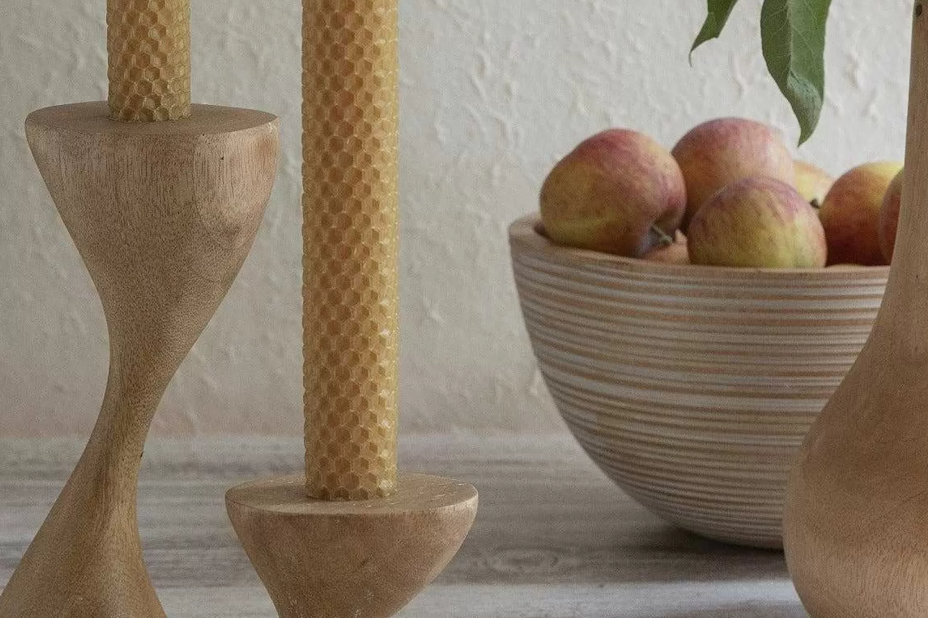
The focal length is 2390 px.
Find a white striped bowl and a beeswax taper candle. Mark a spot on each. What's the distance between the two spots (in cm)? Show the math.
White striped bowl: at (692, 372), depth: about 101.5 cm
Beeswax taper candle: at (349, 152), depth: about 78.0 cm
Difference across the image: about 16.1 cm
Depth difference = 101.5 - 78.0 = 23.5 cm
Straight-line distance = sqrt(difference across the image^2 + depth difference^2) = sqrt(16.1^2 + 23.5^2) = 28.5 cm
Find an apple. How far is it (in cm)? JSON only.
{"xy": [614, 194], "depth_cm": 105.1}
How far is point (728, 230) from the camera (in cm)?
102.2
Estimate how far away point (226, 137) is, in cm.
79.4
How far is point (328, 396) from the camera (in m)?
0.782
